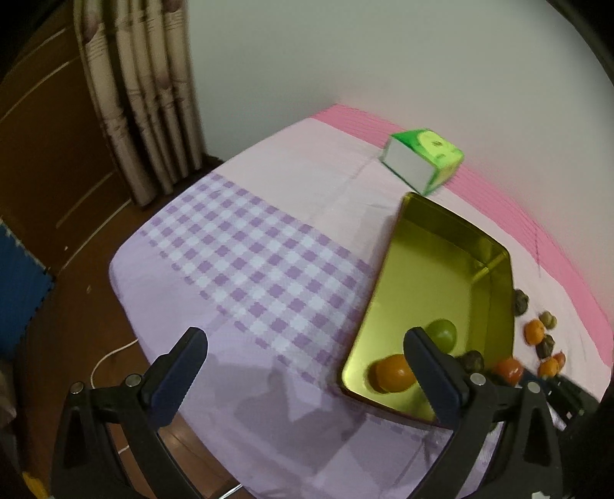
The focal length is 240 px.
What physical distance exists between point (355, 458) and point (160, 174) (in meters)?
1.127

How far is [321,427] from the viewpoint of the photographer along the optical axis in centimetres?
16.9

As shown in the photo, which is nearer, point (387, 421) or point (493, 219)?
point (387, 421)

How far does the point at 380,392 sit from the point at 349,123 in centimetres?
48.6

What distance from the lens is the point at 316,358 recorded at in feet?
0.659

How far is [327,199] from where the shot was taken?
0.304 meters

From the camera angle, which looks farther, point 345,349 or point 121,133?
point 121,133

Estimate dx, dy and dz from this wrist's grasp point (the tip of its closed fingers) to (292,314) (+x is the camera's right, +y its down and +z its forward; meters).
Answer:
(-0.012, 0.015, 0.090)

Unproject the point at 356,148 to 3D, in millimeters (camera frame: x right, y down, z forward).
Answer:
(91, -201, 382)

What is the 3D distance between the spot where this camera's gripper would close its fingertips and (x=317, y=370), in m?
0.091

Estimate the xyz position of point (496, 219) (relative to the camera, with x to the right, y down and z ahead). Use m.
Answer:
(0.365, -0.079, 0.339)

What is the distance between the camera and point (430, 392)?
74mm

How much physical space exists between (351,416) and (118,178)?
1256mm

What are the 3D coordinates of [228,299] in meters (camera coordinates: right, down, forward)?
(-0.076, 0.038, 0.222)

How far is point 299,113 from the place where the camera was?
1.951ft

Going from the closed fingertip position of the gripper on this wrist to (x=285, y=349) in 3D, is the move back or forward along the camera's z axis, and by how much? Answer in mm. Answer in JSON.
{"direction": "forward", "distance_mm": 73}

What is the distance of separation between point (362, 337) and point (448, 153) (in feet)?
1.065

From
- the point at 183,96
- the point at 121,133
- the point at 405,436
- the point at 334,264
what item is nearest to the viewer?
the point at 405,436

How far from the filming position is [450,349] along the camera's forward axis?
0.613ft

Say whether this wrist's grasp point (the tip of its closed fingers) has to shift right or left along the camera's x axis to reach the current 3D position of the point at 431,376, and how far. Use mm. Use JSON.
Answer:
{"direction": "right", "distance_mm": 49}

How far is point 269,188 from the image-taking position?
30.5 cm

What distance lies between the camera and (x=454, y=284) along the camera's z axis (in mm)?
253

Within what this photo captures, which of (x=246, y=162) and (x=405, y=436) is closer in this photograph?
(x=405, y=436)

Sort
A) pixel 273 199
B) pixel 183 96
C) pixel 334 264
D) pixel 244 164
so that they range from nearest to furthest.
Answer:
pixel 334 264, pixel 273 199, pixel 244 164, pixel 183 96

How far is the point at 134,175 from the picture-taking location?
2.467 feet

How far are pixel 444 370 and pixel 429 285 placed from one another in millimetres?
204

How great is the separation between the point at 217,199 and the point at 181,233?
6.6cm
